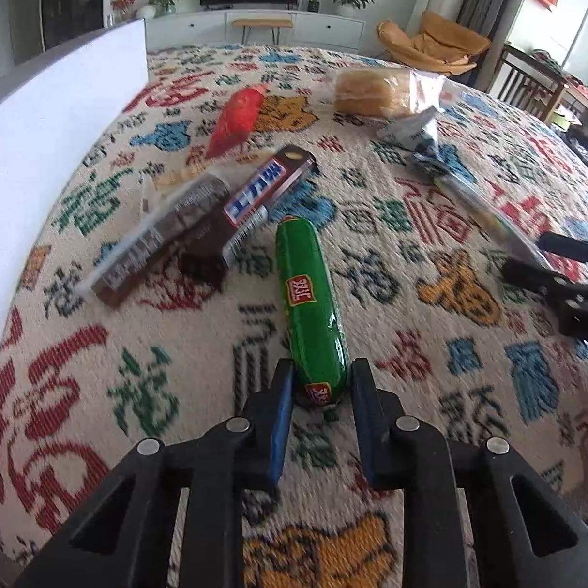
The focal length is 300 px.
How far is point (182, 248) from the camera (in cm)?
13.5
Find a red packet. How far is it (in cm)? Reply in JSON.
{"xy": [240, 119], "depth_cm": 18.8}
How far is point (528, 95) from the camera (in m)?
1.372
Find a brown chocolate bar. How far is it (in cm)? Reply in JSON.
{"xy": [248, 211], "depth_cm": 14.6}
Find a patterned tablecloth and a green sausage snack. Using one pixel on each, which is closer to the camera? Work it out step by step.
Patterned tablecloth: at (414, 269), depth ≈ 17.1 cm
Green sausage snack: at (313, 305), depth ≈ 12.5 cm
Depths: 12.5 < 17.1
Answer: green sausage snack
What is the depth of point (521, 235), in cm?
19.6
